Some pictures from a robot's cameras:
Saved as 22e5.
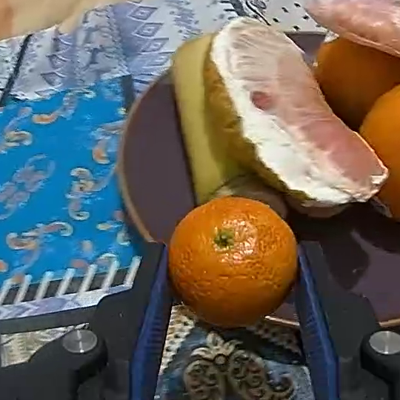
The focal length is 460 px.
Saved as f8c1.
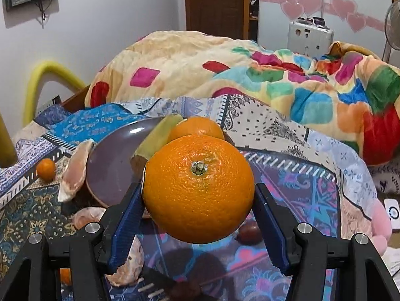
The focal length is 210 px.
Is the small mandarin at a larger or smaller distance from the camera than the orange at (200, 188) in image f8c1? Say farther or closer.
farther
